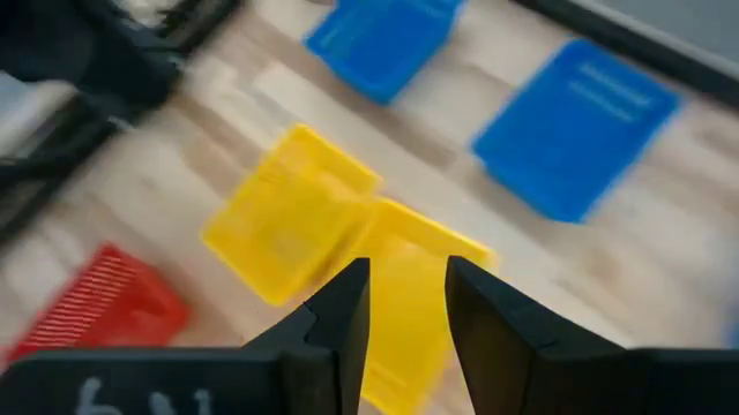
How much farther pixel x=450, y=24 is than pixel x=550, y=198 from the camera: 7cm.
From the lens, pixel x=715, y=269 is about 33cm away.
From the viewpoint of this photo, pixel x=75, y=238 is 48cm away.
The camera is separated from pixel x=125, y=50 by 43cm.
